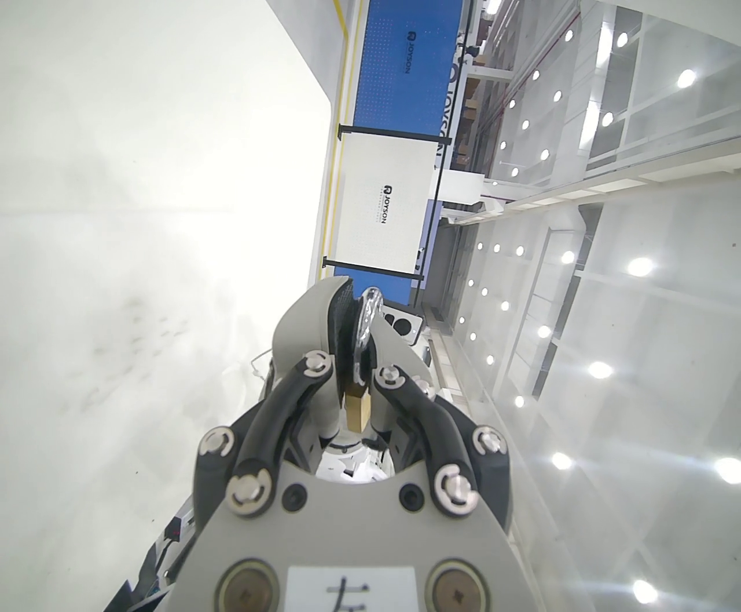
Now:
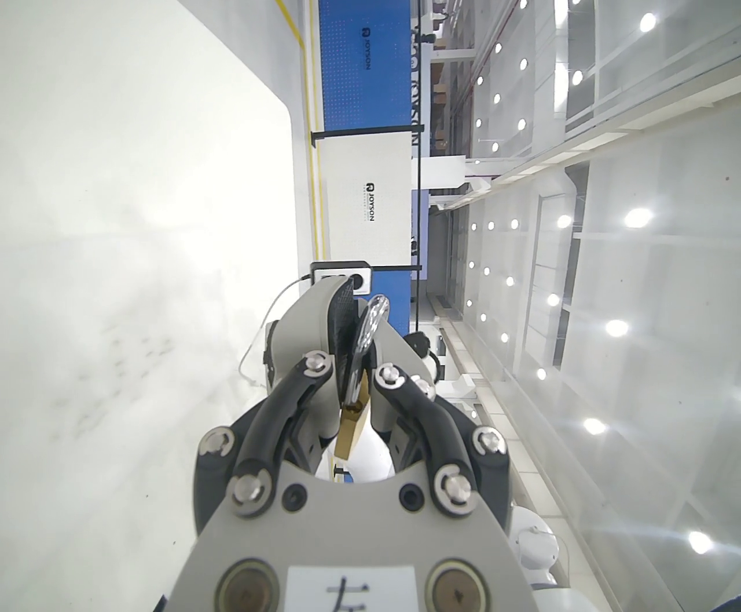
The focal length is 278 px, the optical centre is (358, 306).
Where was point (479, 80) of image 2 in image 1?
[511, 103]
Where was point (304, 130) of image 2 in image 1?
[333, 121]
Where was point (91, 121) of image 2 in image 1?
[150, 94]
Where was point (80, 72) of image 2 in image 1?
[147, 41]
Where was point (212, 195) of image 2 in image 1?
[248, 182]
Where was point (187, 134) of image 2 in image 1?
[235, 118]
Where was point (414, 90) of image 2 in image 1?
[447, 101]
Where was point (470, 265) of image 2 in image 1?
[470, 283]
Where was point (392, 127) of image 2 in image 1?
[420, 135]
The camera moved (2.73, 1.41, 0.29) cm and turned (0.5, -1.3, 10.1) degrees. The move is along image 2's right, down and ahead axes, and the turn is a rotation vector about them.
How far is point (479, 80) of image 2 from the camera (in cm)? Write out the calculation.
Match in image 1: (511, 103)
Lens distortion: too large to triangulate
Depth by eye ~ 704.2 cm
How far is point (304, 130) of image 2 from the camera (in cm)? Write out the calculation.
Match in image 1: (333, 121)
Lens distortion: small
Without the rotation = (333, 121) rotated by (-0.5, 1.3, -10.1) degrees = (308, 132)
Shift in x = 308 - 304 = 4 px, too small to triangulate
Depth by eye ~ 261.1 cm
